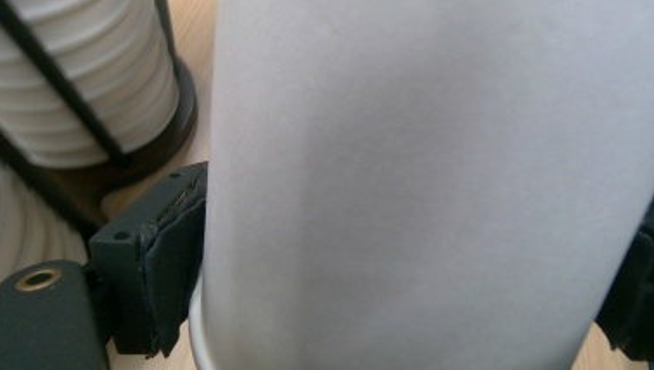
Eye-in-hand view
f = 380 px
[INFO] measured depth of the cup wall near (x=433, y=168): 0.047 m
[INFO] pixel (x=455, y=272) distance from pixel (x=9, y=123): 0.181 m
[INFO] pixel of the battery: not in this picture
